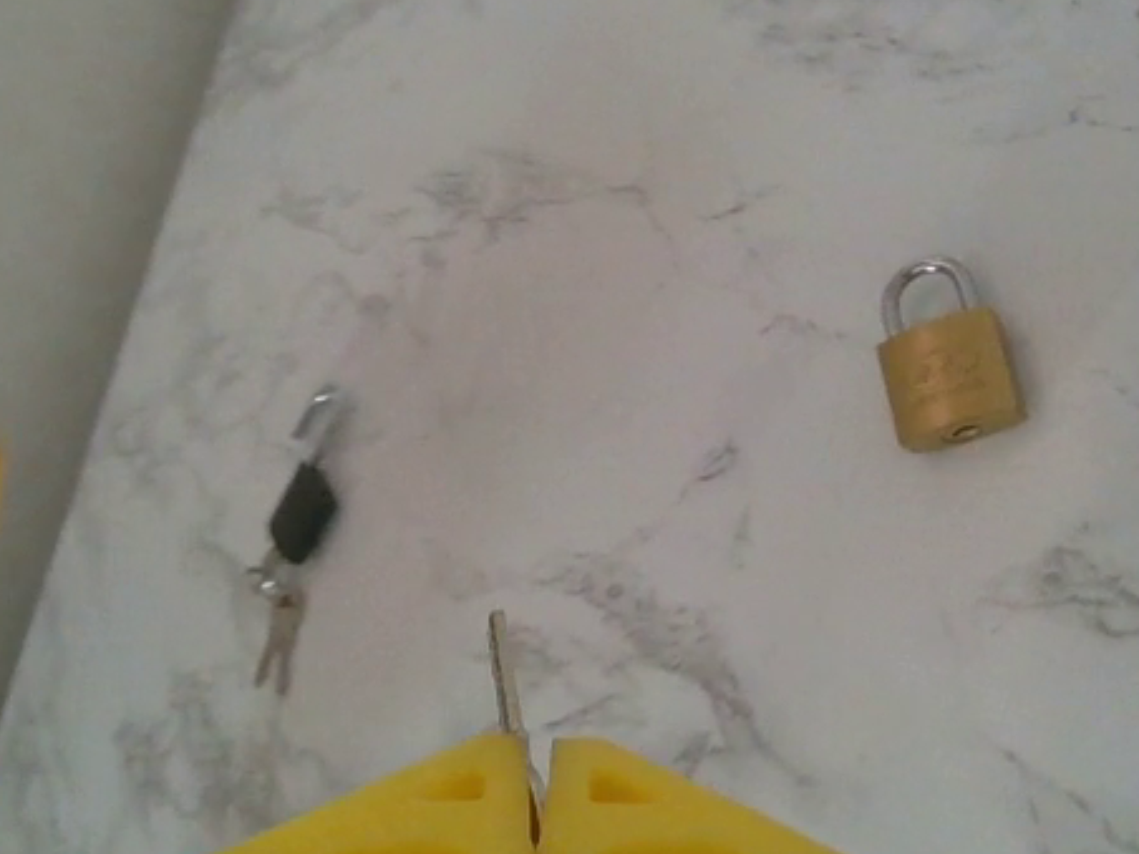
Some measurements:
<question>I need the image direction: is the black fob up or down from the small brass padlock in this shot?</question>
<answer>down</answer>
<question>In terms of distance from the camera, is the small brass padlock closer or farther than the black fob?</question>
<answer>closer</answer>
<question>From the camera's view, does the small brass padlock sit to the right or to the left of the black fob?</question>
<answer>right</answer>
<question>Is the small brass padlock skinnier than 51 millimeters?</question>
<answer>yes</answer>
